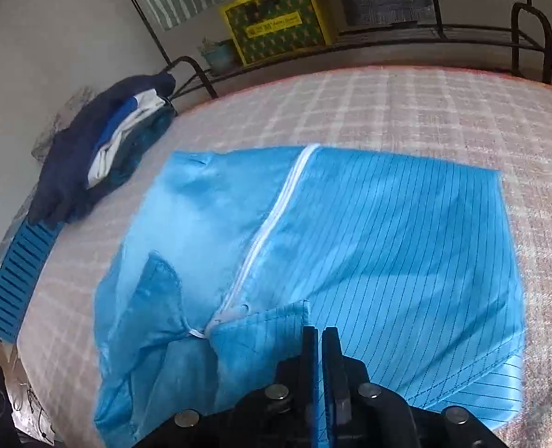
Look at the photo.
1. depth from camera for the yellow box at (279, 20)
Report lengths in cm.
77.9 cm from the camera.
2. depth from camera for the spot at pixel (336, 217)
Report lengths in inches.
It's about 7.4 in away.
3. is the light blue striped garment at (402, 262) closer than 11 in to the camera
yes
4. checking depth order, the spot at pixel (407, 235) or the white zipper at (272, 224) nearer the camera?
Pretty sure it's the spot at pixel (407, 235).
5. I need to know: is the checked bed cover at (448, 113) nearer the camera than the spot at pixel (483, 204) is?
no
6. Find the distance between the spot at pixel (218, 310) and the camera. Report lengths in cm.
The camera is 17.5 cm from the spot at pixel (218, 310).
